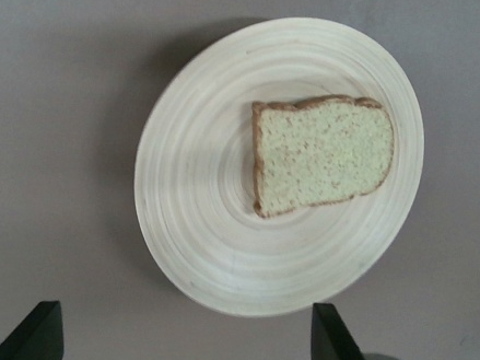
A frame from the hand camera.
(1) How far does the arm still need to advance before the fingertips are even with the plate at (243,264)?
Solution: 0.283 m.
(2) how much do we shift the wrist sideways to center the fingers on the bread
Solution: 0.119 m right.
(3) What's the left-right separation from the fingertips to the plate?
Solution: 0.042 m right.
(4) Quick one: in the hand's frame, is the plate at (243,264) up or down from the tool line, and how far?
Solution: 0.065 m down.
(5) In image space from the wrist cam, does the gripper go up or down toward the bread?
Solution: Up.
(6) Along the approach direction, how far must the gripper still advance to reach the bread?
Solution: 0.264 m.
